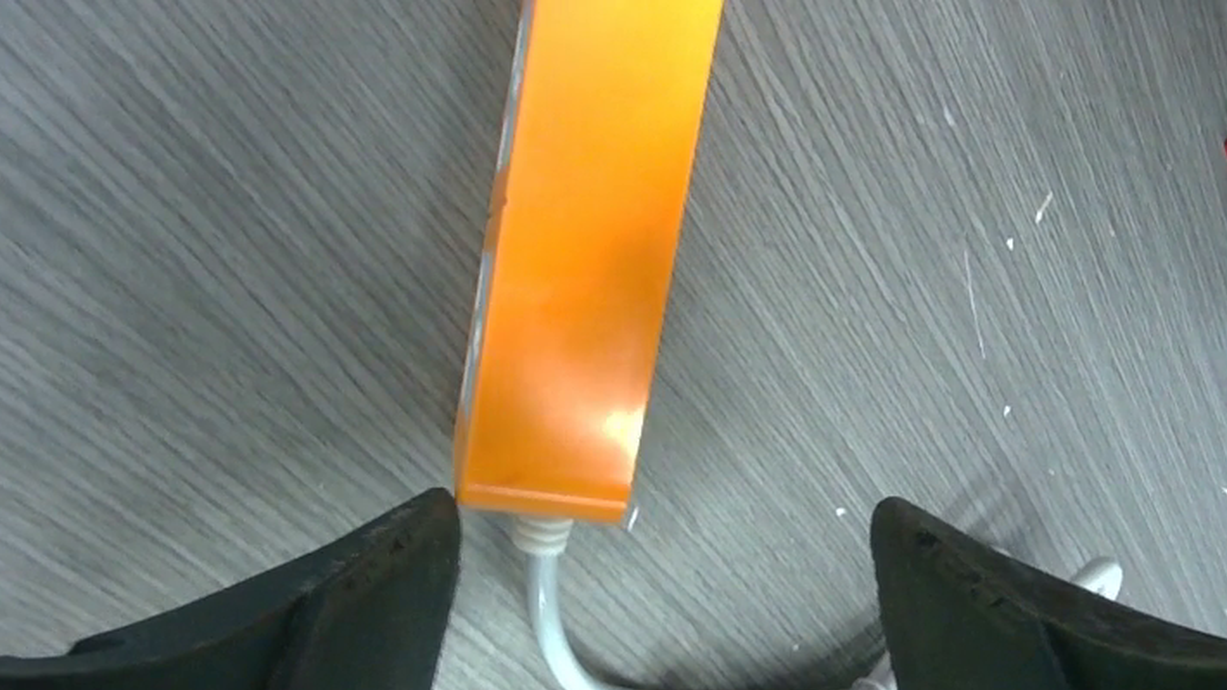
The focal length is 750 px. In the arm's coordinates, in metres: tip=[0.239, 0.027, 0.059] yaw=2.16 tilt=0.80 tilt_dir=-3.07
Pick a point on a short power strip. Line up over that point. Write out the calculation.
Short power strip: pixel (584, 260)
Where the gripper would land: (580, 457)
Offset right in the image ≈ -0.018 m
Offset up in the image ≈ 0.048 m
Image right, in the arm's axes = (cos(yaw), sin(yaw)) = (cos(2.16), sin(2.16)) = (-0.556, 0.831)
Image up, in the arm's axes = (-sin(yaw), cos(yaw)) = (-0.831, -0.556)
Move = offset right × image right + offset up × image up = -0.018 × (-0.556, 0.831) + 0.048 × (-0.831, -0.556) = (-0.030, -0.042) m
Target = tip + move = (0.239, 0.027) + (-0.030, -0.042) = (0.209, -0.015) m
Length of the move = √((-0.030)² + (-0.042)²) = 0.052 m
Lined up before the move (within 0.02 m)? 0.052 ≥ 0.02, so no
